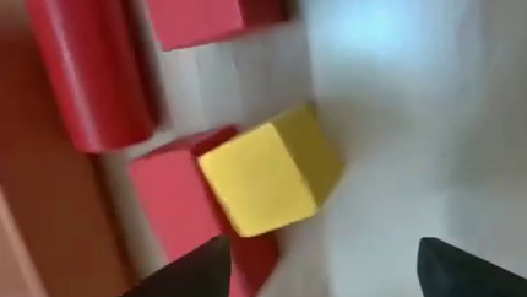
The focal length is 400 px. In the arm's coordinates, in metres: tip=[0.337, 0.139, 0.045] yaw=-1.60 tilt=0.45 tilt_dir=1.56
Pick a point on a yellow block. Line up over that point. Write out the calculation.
Yellow block: pixel (264, 177)
Going straight down, the gripper lands at: (369, 204)
Offset right in the image ≈ -0.023 m
Offset up in the image ≈ 0.017 m
Image right, in the arm's axes = (cos(yaw), sin(yaw)) = (cos(-1.60), sin(-1.60)) = (-0.029, -1.000)
Image up, in the arm's axes = (-sin(yaw), cos(yaw)) = (1.000, -0.029)
Move = offset right · image right + offset up · image up = -0.023 · (-0.029, -1.000) + 0.017 · (1.000, -0.029) = (0.018, 0.023) m
Goal = tip + move = (0.337, 0.139) + (0.018, 0.023) = (0.355, 0.162) m
Length of the move = √(0.018² + 0.023²) = 0.029 m
Lined up before the move (within 0.02 m)? 0.029 ≥ 0.02, so no
